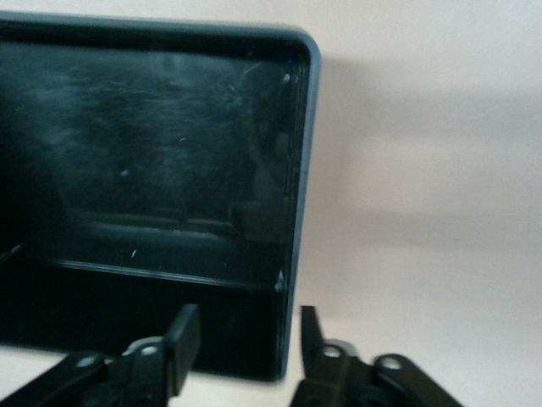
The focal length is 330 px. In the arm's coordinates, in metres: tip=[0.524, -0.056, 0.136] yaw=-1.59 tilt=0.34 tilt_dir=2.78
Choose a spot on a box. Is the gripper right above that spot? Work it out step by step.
Box: at (155, 139)
Spot straight below the gripper: (278, 203)
Offset right in the picture ≈ -0.106 m
Offset up in the picture ≈ 0.057 m
Picture right, in the arm's axes = (cos(yaw), sin(yaw)) = (cos(-1.59), sin(-1.59)) = (-0.019, -1.000)
Picture up, in the arm's axes = (-sin(yaw), cos(yaw)) = (1.000, -0.019)
Move = offset right × picture right + offset up × picture up = -0.106 × (-0.019, -1.000) + 0.057 × (1.000, -0.019) = (0.059, 0.105) m
New position = tip + move = (0.524, -0.056) + (0.059, 0.105) = (0.583, 0.049) m
Length of the move = √(0.059² + 0.105²) = 0.120 m
Lined up (within 0.02 m)? 0.120 ≥ 0.02, so no
